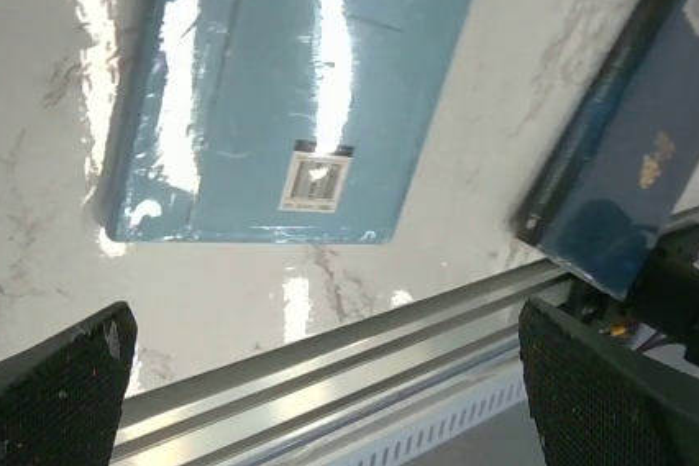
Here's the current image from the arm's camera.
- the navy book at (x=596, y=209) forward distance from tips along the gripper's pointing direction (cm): 20
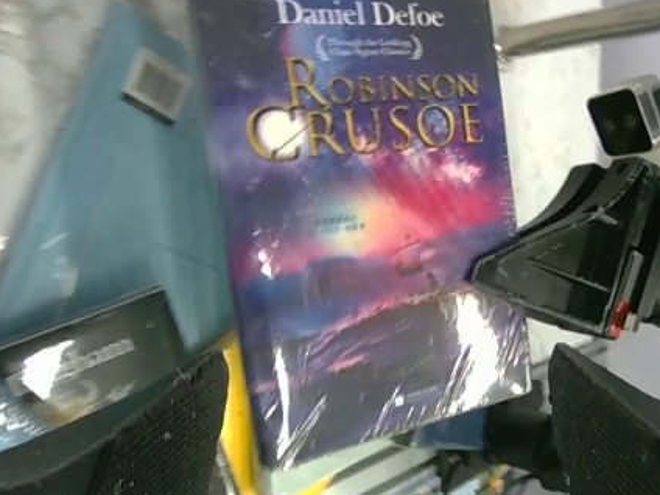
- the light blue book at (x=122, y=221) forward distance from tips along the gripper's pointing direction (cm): 15
